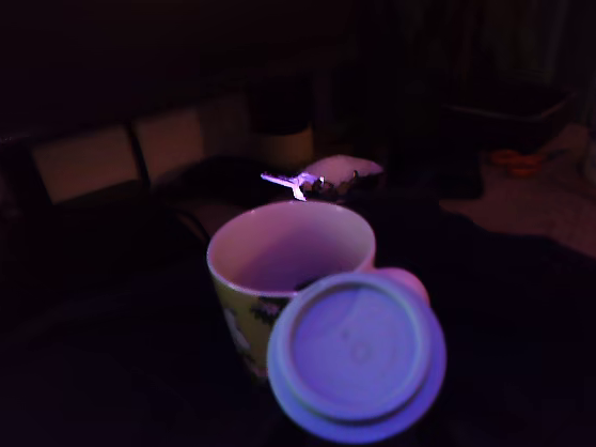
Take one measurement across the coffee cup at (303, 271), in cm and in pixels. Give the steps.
Physical span ≈ 8.0 cm
Edge pixels: (222, 308), (375, 240)
Apparent span = sqrt((375 - 222)^2 + (308 - 240)^2) = 167 px
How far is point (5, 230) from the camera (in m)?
0.39
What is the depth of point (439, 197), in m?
0.43
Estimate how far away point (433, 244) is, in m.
0.35
